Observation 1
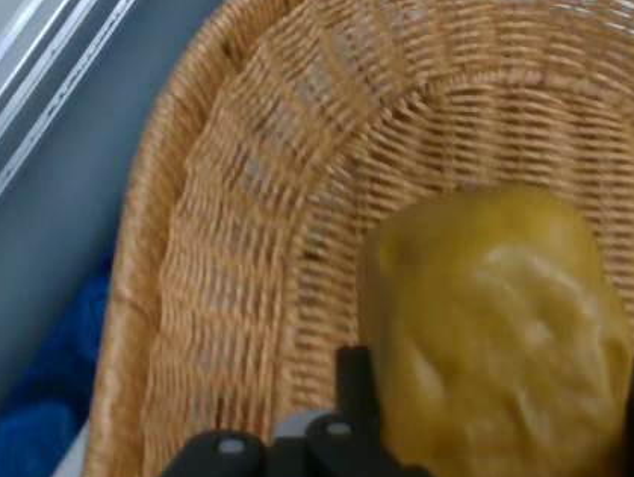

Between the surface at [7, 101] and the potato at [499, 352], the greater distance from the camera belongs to the surface at [7, 101].
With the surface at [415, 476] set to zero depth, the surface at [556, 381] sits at 32 millimeters.
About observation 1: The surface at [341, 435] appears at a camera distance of 128 millimeters.
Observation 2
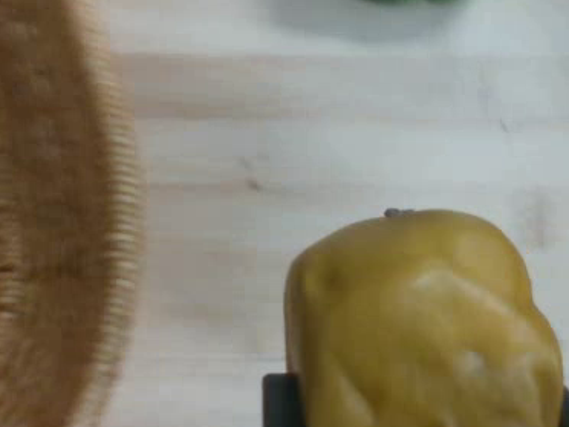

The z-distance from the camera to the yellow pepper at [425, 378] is 147 millimeters.
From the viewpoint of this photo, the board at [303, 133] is 342 millimeters away.
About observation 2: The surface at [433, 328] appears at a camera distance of 149 millimeters.
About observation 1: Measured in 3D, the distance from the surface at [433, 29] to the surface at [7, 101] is 202 millimeters.
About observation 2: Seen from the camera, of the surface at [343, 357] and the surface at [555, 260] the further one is the surface at [555, 260].
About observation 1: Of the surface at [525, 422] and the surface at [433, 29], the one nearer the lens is the surface at [525, 422].
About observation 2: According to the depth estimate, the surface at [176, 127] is 340 millimeters from the camera.
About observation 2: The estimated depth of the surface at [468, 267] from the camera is 155 millimeters.
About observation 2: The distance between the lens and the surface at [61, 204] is 301 millimeters.
